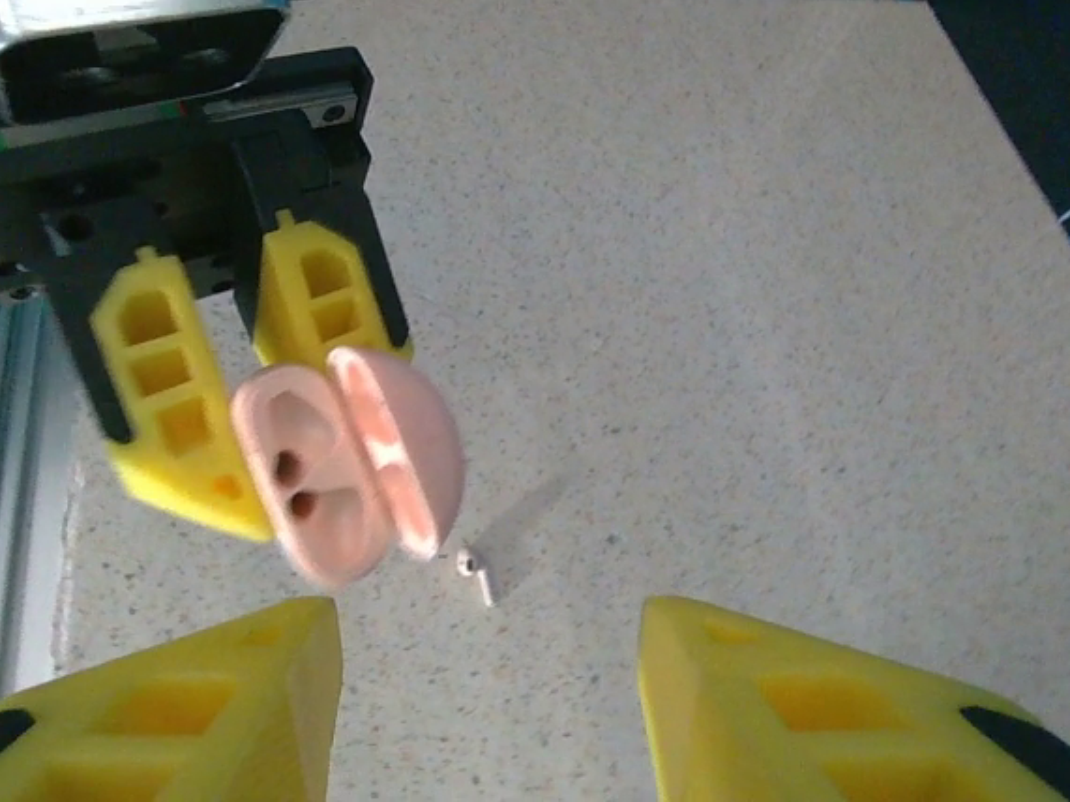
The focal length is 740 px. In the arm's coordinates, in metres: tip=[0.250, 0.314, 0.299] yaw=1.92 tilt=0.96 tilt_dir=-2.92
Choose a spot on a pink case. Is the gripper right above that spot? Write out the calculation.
Pink case: at (353, 456)
Spot straight below the gripper: (381, 718)
Offset right in the image ≈ -0.020 m
Offset up in the image ≈ 0.042 m
Image right, in the arm's axes = (cos(yaw), sin(yaw)) = (cos(1.92), sin(1.92)) = (-0.342, 0.940)
Image up, in the arm's axes = (-sin(yaw), cos(yaw)) = (-0.940, -0.342)
Move = offset right × image right + offset up × image up = -0.020 × (-0.342, 0.940) + 0.042 × (-0.940, -0.342) = (-0.033, -0.033) m
Goal = tip + move = (0.250, 0.314) + (-0.033, -0.033) = (0.217, 0.281) m
Length of the move = √((-0.033)² + (-0.033)²) = 0.047 m
Lined up (within 0.02 m)? 0.047 ≥ 0.02, so no
